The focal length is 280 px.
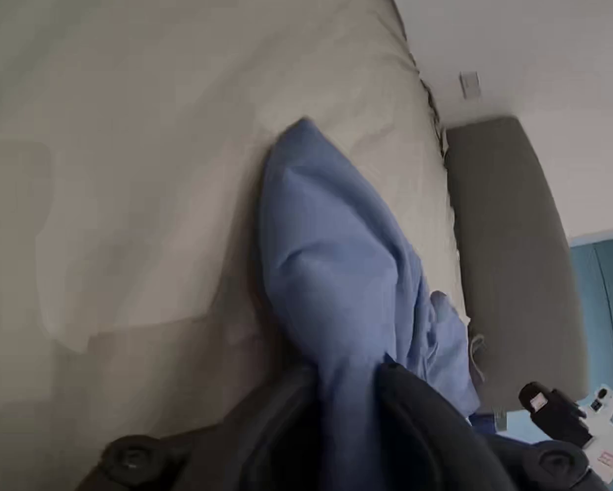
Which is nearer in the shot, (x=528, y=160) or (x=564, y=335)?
(x=564, y=335)

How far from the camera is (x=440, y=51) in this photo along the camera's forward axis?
3.413ft

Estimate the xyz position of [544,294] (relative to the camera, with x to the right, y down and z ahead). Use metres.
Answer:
(0.890, 0.203, 0.788)

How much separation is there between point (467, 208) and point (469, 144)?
0.444m

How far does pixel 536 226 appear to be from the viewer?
2.984 ft

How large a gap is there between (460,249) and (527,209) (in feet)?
1.207

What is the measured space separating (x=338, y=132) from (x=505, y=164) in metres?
1.353

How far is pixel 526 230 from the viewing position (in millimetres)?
933

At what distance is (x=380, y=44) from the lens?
1.390 feet

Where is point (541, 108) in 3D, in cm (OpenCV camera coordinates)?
(134.1, -80.0, 109.4)

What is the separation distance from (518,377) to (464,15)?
154.3 centimetres

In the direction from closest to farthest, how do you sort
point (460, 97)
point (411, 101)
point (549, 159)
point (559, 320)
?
point (411, 101)
point (559, 320)
point (549, 159)
point (460, 97)

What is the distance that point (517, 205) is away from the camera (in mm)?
997

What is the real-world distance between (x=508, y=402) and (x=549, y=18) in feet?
5.535

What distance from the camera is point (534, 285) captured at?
82.6 centimetres

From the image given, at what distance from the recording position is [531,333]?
760mm

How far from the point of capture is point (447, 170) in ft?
4.287

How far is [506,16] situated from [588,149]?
2.761 ft

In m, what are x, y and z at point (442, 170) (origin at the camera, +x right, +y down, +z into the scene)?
(0.552, -0.307, 1.021)

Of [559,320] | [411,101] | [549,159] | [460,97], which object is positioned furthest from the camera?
[460,97]

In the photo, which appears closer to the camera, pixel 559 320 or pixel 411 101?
pixel 411 101

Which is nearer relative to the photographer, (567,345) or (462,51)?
(567,345)

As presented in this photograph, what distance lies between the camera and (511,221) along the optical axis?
0.990m
